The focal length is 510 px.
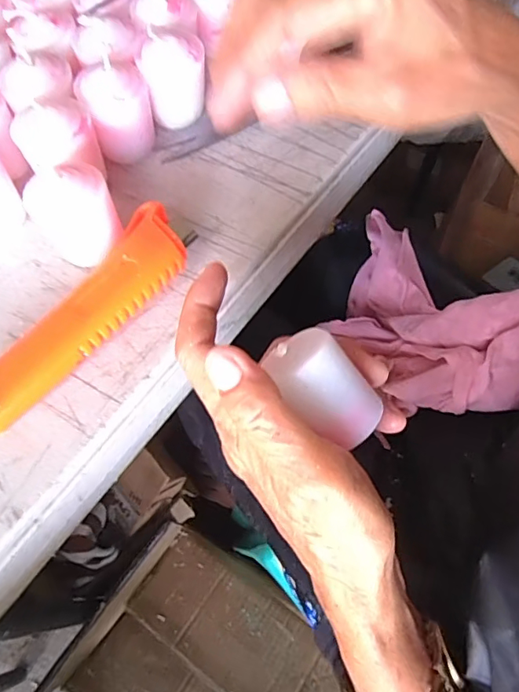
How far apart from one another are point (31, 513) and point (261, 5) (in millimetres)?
223

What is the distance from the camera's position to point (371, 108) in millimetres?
196

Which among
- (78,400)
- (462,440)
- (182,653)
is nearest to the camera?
(78,400)

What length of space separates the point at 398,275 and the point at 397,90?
259 mm

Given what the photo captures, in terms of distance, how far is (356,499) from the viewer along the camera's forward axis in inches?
6.81

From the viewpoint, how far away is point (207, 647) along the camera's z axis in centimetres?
63.0

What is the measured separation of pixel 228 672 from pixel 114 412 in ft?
1.75

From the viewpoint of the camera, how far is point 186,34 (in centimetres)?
28.4

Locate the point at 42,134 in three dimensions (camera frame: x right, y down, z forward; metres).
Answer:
(-0.109, -0.106, 0.254)

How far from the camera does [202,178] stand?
295mm

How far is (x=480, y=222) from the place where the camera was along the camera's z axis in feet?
1.76

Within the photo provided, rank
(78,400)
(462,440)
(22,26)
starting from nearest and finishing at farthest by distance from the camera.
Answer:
(78,400)
(22,26)
(462,440)

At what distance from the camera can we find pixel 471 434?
1.132 ft

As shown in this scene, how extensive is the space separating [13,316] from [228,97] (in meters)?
0.15

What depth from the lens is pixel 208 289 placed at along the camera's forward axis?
0.707 feet

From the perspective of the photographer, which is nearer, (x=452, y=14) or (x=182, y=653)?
(x=452, y=14)

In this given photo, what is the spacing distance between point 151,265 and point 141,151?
3.66 inches

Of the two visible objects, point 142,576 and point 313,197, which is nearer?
point 313,197

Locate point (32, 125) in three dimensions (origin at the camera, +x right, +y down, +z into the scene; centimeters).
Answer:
(-11.2, -10.9, 25.1)

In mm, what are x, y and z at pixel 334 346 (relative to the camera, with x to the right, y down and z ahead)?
(30, 0, 200)

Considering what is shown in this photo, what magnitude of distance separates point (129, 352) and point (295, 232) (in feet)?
0.39

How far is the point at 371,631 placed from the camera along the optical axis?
0.616 feet

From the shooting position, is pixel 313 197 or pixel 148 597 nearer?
pixel 313 197
